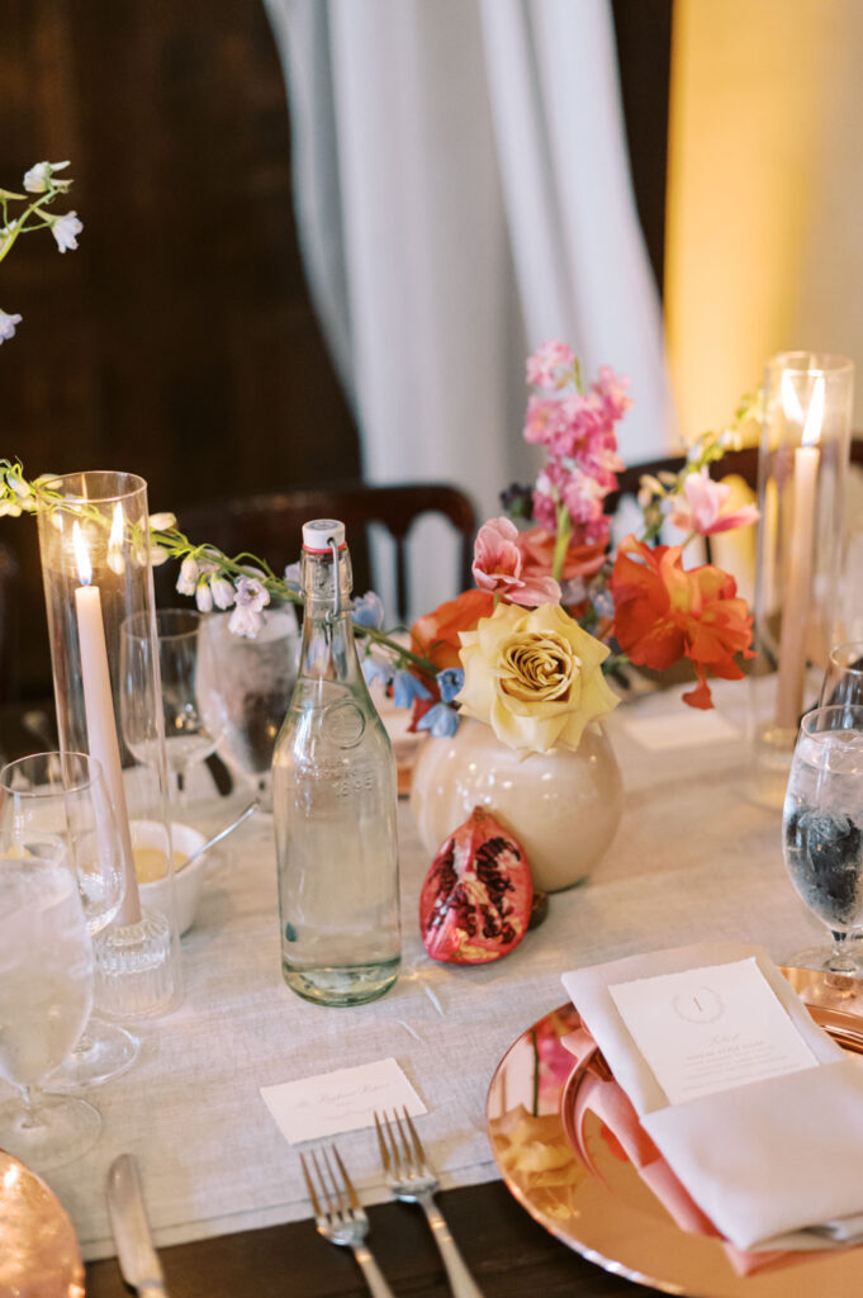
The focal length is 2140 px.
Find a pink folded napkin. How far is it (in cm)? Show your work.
Pixel: (641, 1149)
Opposite edges: (560, 1042), (753, 1272)
Size in the image = √((753 - 560)² + (1272 - 1042)²) = 300 px
Physical size ≈ 17.3 cm
Depth = focal length × physical size / size in the image = 2140 × 17.3 / 300 = 123.4 cm
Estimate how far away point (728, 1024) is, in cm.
129.6
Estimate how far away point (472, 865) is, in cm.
142.0
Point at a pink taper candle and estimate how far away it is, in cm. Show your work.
Pixel: (104, 718)
Opposite edges: (76, 524), (131, 920)
Size in the image = √((131 - 76)² + (920 - 524)²) = 400 px
Physical size ≈ 25.5 cm
Depth = focal length × physical size / size in the image = 2140 × 25.5 / 400 = 136.4 cm
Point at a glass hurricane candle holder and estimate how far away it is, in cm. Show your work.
Pixel: (93, 697)
Opposite edges: (85, 475), (147, 1013)
Size in the image = √((147 - 85)² + (1013 - 475)²) = 542 px
Physical size ≈ 34.3 cm
Depth = focal length × physical size / size in the image = 2140 × 34.3 / 542 = 135.4 cm
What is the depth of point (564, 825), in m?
1.459
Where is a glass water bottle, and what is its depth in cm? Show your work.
Pixel: (335, 804)
Opposite edges: (323, 520), (342, 1003)
Size in the image = √((342 - 323)² + (1003 - 520)²) = 483 px
Physical size ≈ 31.1 cm
Depth = focal length × physical size / size in the image = 2140 × 31.1 / 483 = 137.8 cm
